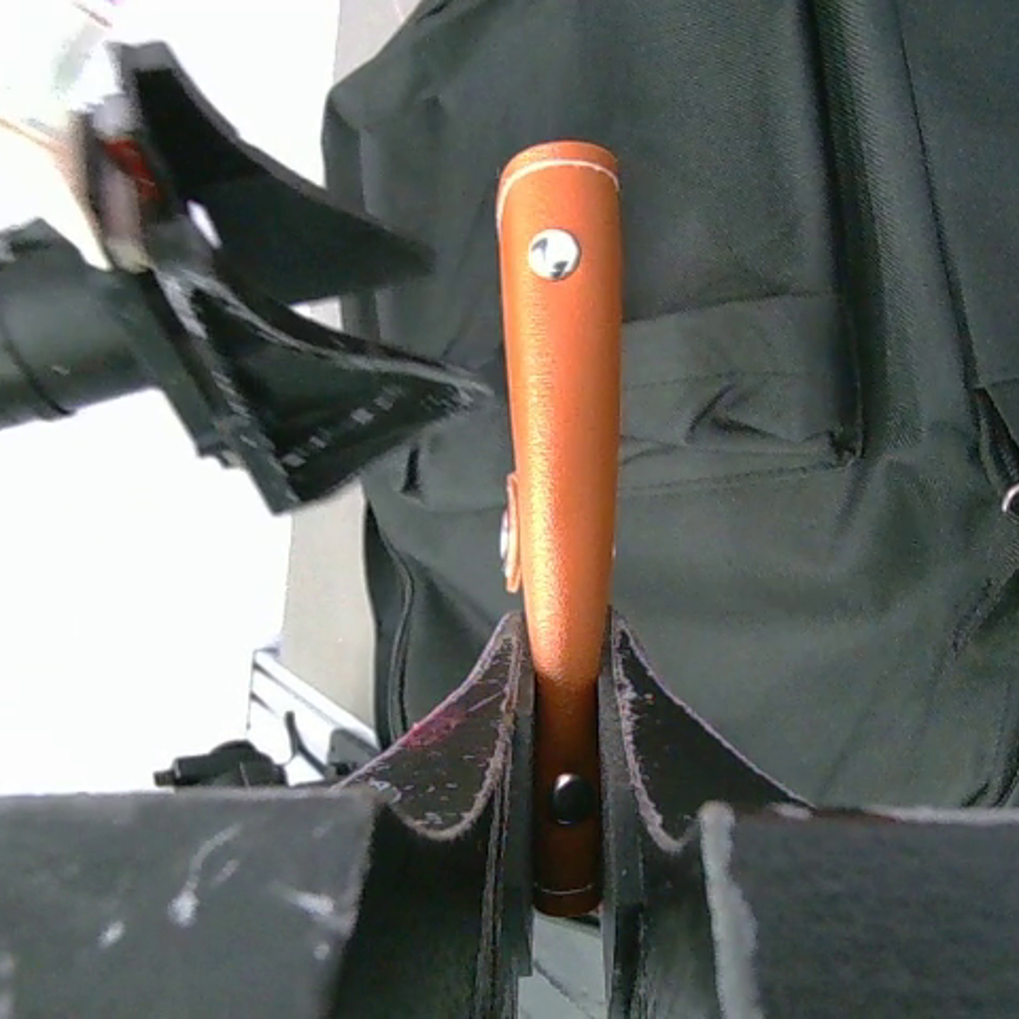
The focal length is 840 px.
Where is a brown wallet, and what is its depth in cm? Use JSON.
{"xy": [561, 423], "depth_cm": 11.1}
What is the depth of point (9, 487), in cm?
67.1
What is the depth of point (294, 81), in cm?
77.0
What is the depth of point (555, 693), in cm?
10.5
